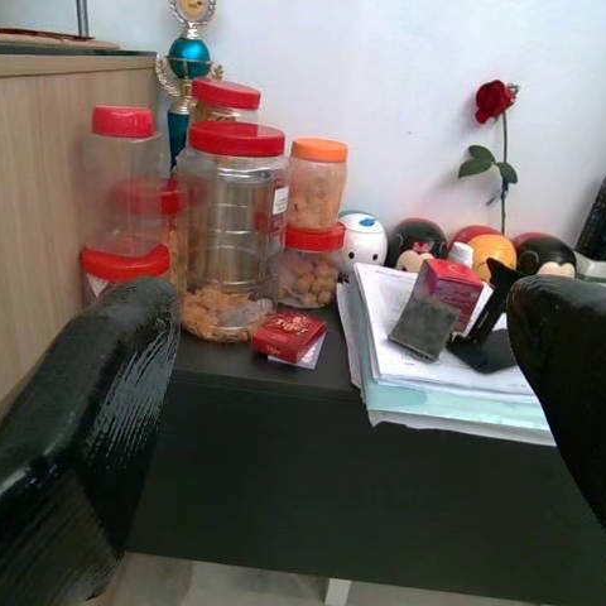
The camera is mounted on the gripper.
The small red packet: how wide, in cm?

6.4

